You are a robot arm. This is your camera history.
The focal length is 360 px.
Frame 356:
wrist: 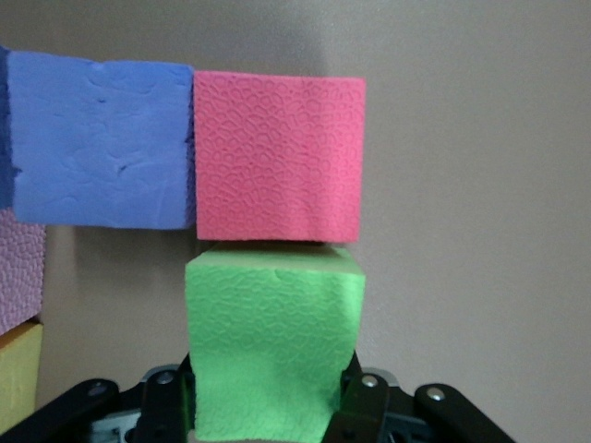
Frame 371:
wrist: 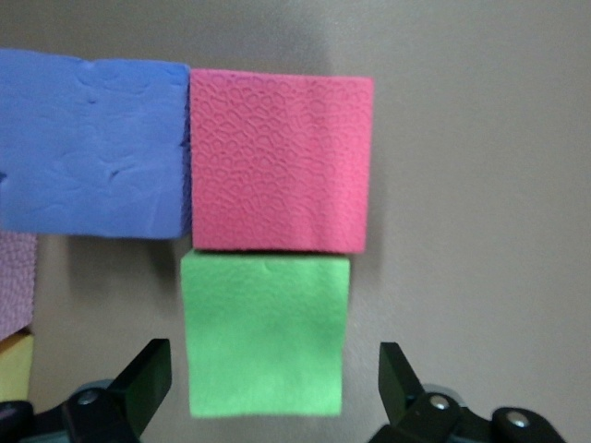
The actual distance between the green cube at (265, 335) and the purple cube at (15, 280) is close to 0.123 metres.
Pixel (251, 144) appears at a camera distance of 0.117 metres.
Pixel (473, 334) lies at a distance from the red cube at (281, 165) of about 0.152 metres.
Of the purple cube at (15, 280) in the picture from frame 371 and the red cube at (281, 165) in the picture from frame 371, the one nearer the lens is the red cube.
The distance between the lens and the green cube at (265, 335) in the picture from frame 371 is 0.133 metres.
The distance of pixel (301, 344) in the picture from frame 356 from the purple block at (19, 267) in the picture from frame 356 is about 0.141 metres.
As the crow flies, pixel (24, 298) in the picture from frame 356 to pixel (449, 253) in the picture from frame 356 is 0.220 metres.
